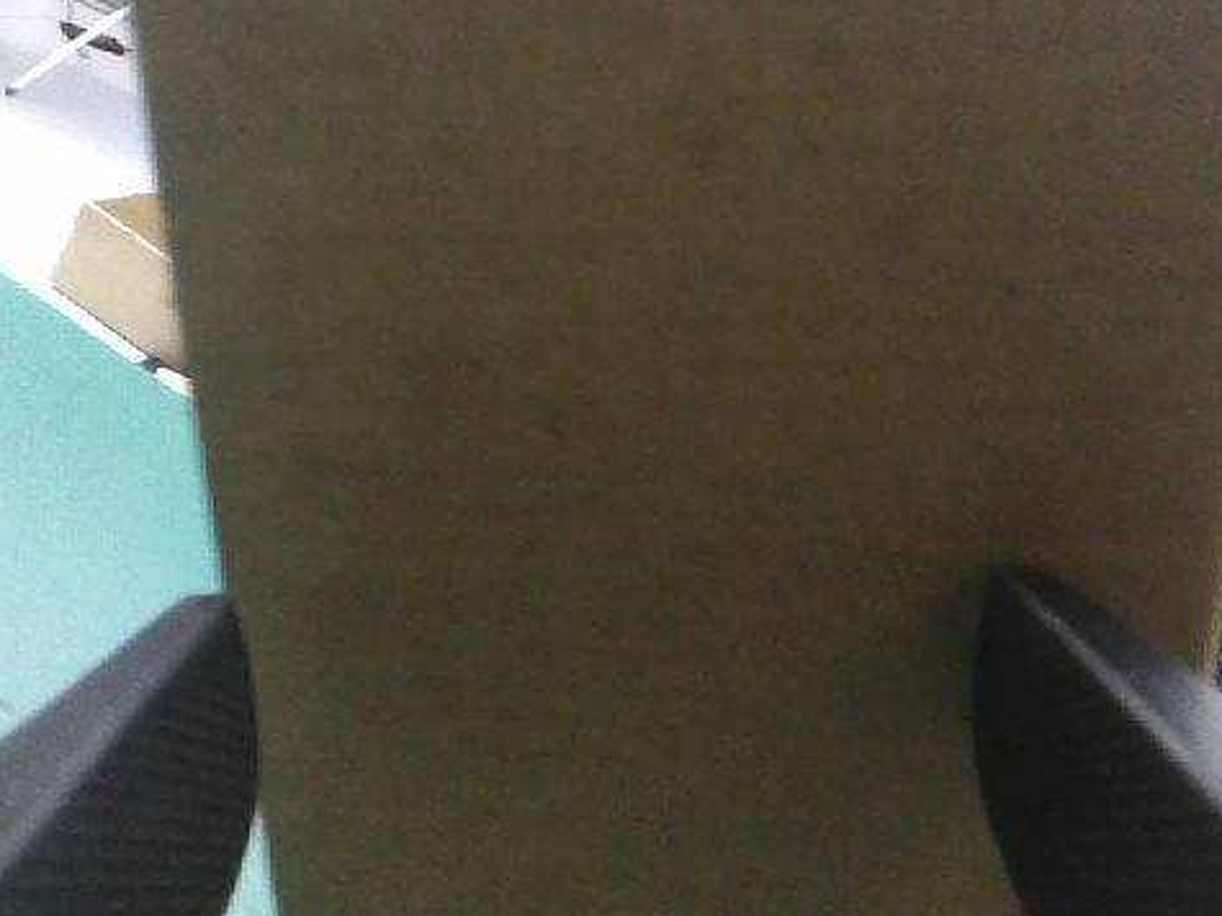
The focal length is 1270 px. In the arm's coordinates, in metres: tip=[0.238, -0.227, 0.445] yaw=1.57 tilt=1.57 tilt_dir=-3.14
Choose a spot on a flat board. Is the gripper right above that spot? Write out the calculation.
Flat board: at (742, 353)
Where the gripper would land: (619, 674)
Offset right in the picture ~ -0.008 m, after correcting for the viewing angle (in raw pixels, the point is right of the landing spot)
Offset up in the picture ~ 0.003 m
Picture right, in the arm's axes = (cos(yaw), sin(yaw)) = (cos(1.57), sin(1.57)) = (0.001, 1.000)
Picture up, in the arm's axes = (-sin(yaw), cos(yaw)) = (-1.000, 0.001)
Move = offset right * picture right + offset up * picture up = -0.008 * (0.001, 1.000) + 0.003 * (-1.000, 0.001) = (-0.003, -0.008) m
Target = tip + move = (0.238, -0.227) + (-0.003, -0.008) = (0.235, -0.235) m
Distance to move = sqrt((-0.003)**2 + (-0.008)**2) = 0.009 m
Lined up (within 0.02 m)? 0.009 < 0.02, so yes
